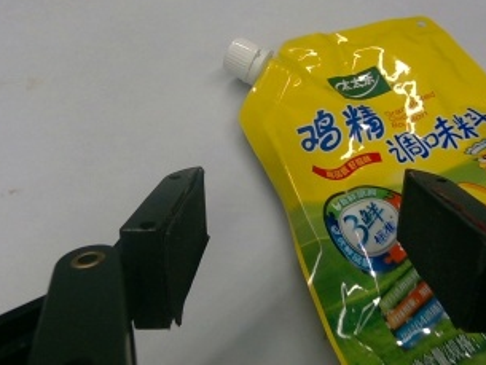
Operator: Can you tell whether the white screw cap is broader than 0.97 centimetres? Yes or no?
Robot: yes
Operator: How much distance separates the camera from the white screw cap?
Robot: 18.0 centimetres
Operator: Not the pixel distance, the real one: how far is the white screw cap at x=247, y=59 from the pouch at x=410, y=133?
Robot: 9.3 centimetres
